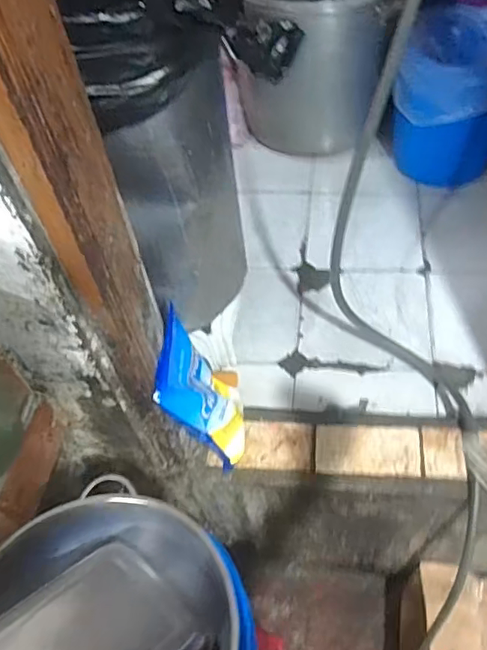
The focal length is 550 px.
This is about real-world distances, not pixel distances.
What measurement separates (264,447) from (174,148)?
55.7cm

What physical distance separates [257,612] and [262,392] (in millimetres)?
619

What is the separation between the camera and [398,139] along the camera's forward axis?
1.588 metres

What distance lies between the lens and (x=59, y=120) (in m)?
0.555

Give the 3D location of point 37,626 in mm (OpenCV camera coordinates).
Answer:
(-223, 328, 587)

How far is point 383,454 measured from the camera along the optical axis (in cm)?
101.5

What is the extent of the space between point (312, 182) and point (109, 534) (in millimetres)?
1266

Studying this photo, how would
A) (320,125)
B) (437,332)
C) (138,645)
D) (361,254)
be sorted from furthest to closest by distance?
(320,125) > (361,254) > (437,332) > (138,645)

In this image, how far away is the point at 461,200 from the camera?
62.81 inches

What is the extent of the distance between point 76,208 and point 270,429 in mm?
629

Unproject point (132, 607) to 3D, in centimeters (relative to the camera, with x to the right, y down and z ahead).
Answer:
(-12.8, 32.8, 61.9)

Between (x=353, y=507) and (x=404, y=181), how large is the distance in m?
0.991

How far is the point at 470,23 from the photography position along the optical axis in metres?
1.433

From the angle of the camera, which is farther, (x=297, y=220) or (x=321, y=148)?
(x=321, y=148)

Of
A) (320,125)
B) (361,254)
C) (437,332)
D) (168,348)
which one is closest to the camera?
(168,348)

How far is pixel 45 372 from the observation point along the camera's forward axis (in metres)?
0.787

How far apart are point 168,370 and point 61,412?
0.177 meters

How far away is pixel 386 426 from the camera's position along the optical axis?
108.1cm

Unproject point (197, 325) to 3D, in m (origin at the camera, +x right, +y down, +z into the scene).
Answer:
(-0.091, 0.005, 1.125)

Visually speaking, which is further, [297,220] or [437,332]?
[297,220]

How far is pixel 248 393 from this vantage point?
1.178m

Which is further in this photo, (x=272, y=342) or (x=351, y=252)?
(x=351, y=252)

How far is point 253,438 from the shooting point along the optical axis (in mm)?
1077
